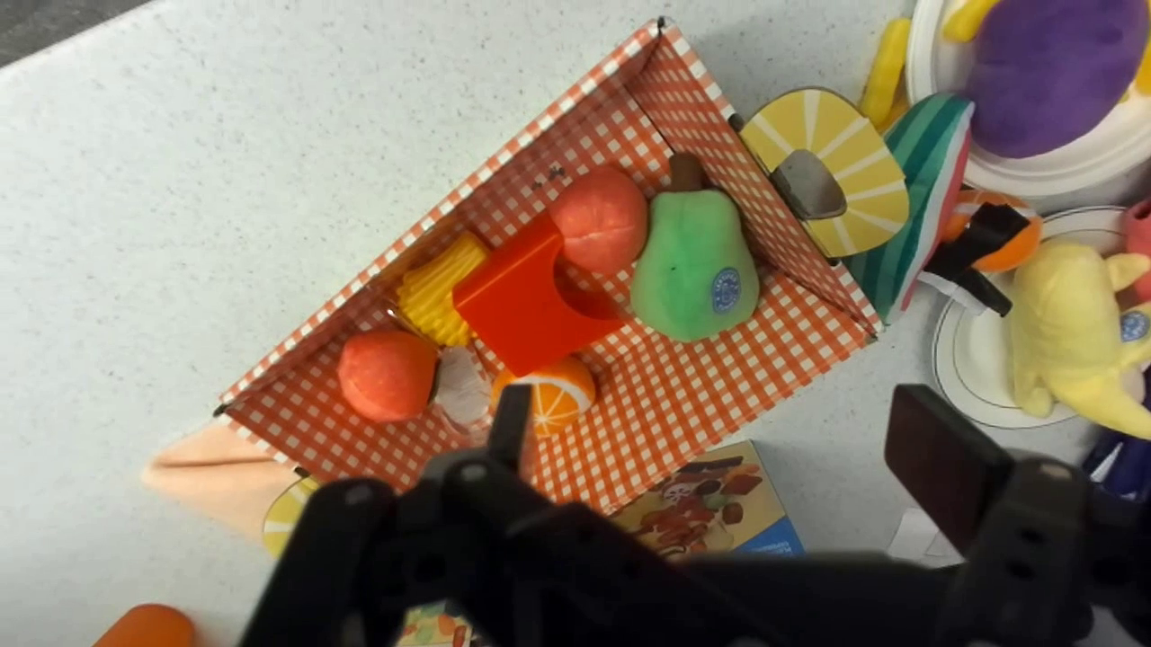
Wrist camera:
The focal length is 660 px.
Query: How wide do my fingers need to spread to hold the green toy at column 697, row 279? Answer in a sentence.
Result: The green toy at column 697, row 279 is roughly 5.7 centimeters across.
